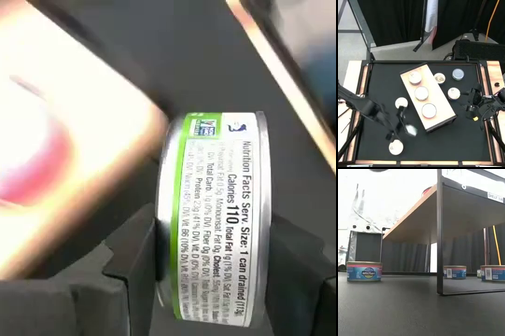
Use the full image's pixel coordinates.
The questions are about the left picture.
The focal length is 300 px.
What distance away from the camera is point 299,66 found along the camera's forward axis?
15.58 inches

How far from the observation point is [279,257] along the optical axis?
7.7 centimetres

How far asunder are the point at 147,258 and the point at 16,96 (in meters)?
0.21

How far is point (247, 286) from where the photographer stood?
84 millimetres

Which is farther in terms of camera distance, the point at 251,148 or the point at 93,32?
the point at 93,32

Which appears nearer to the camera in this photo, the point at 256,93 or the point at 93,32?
the point at 256,93

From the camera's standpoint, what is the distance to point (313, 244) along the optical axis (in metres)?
0.07

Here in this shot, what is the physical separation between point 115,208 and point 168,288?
26.5 centimetres

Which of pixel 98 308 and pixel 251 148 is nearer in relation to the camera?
pixel 98 308

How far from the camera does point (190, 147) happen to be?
0.10 meters

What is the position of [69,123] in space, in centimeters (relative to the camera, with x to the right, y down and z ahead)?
(-7.1, -3.2, 22.1)

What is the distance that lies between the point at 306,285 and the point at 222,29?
44.3 cm

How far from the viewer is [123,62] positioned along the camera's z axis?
0.44 m

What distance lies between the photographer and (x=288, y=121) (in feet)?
1.20

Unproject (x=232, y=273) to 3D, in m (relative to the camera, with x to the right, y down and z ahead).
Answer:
(0.018, 0.030, 0.084)

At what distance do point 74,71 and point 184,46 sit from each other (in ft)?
0.79

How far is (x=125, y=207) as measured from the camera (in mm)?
347
